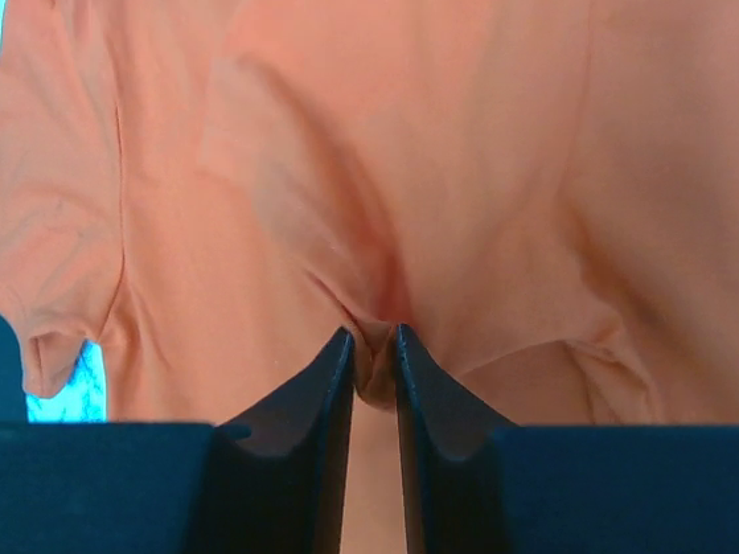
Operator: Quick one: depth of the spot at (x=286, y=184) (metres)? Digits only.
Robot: 0.194
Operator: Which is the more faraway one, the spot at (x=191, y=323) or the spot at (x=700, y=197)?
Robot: spot at (x=191, y=323)
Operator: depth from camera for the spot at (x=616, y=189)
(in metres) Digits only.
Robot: 0.148
